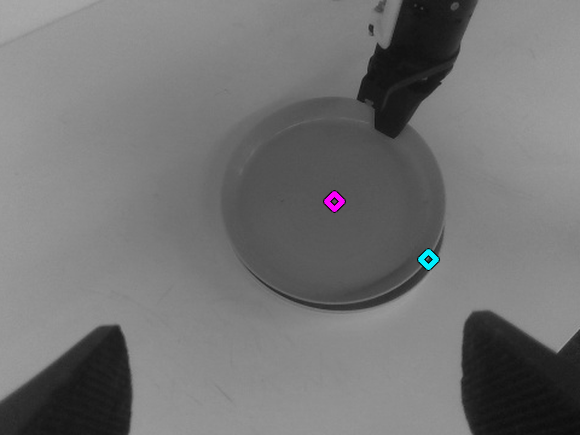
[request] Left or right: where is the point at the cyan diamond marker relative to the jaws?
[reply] Right
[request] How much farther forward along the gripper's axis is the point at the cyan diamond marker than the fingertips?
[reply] 28.1 cm
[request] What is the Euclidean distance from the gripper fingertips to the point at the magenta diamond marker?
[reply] 35.9 cm
